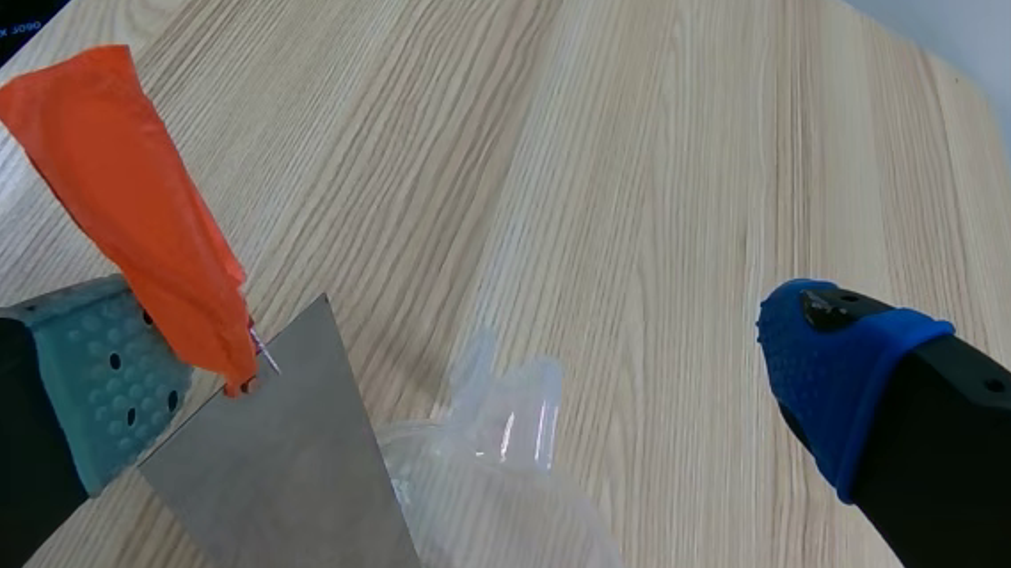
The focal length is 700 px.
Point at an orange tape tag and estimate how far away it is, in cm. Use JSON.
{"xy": [93, 134], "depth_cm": 8.4}
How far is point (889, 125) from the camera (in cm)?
51.8
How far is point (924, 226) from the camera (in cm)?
47.3
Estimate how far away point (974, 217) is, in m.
0.505
